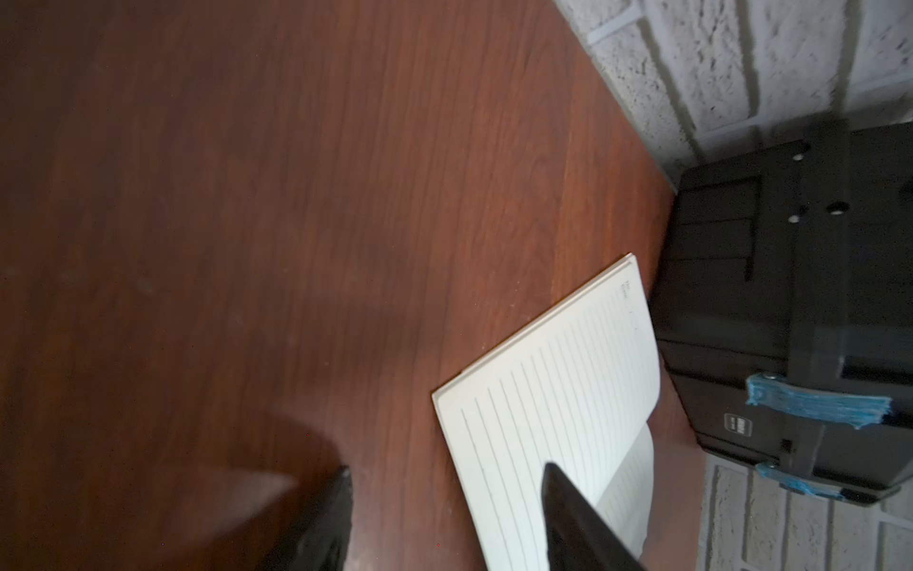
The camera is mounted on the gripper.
Taking min over x of the image's centre point and the black toolbox at (790, 320), which would be picked, the centre or the object?
[1] the object
[2] the centre
2
Suppose a robot drags the black toolbox at (790, 320) a little to the right. Relative to the image, is that toward the centre or away from the centre?
[1] away from the centre
[2] toward the centre
1
